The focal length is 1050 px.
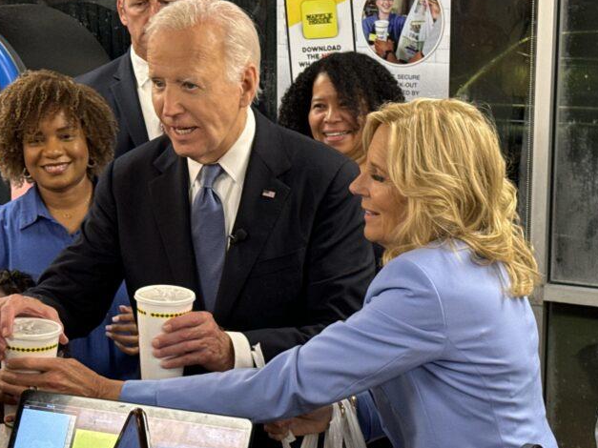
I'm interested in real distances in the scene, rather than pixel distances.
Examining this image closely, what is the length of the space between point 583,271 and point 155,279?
242cm

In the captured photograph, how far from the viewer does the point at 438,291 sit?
201 cm

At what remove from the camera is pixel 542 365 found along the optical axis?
4.56 m

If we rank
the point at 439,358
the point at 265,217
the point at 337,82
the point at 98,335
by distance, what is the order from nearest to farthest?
the point at 439,358, the point at 265,217, the point at 98,335, the point at 337,82

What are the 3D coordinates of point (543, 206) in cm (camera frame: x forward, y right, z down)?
(435, 101, -7)

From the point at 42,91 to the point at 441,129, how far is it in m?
1.50

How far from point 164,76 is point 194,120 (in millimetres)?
121

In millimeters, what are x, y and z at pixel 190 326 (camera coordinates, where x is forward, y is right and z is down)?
(2118, -218, 206)

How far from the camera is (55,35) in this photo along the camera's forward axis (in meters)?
4.82

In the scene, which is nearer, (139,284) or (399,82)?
(139,284)

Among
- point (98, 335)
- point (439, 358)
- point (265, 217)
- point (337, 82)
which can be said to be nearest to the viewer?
point (439, 358)

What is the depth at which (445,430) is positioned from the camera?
2.06 metres

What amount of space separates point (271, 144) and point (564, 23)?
2136 millimetres

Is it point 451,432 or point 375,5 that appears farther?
point 375,5

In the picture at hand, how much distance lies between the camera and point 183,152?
2.41 metres

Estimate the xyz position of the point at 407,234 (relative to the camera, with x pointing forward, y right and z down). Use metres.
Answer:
(2.14, 0.22, 0.02)

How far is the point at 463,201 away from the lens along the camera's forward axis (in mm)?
2114

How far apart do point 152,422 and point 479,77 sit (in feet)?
9.69

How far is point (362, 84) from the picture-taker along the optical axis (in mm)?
3908

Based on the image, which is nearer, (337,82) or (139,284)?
(139,284)

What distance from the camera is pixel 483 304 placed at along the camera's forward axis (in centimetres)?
204

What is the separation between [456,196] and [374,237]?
0.74 ft

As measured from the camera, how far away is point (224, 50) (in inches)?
95.3
